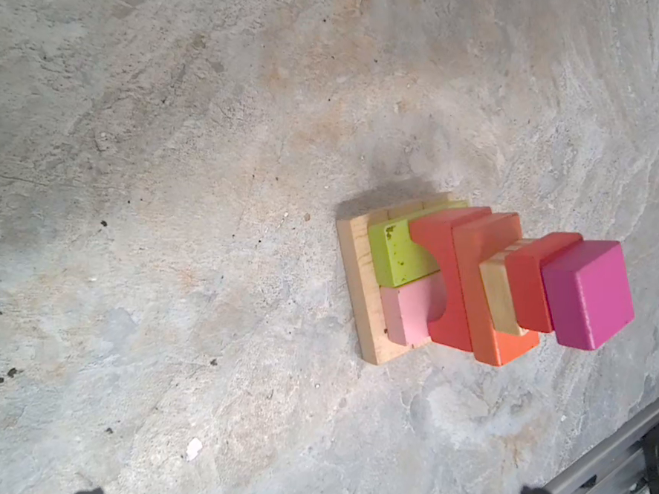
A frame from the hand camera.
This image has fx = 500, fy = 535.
Operator: After exchanging the two side halves of this picture, would the right half contain the magenta cube at pixel column 585, row 276?
Robot: no
Operator: One person says the pink brick at pixel column 412, row 304 is left of the magenta cube at pixel column 585, row 276 in the camera view; another says right. Which word did the mistaken person use: left or right?
Robot: right
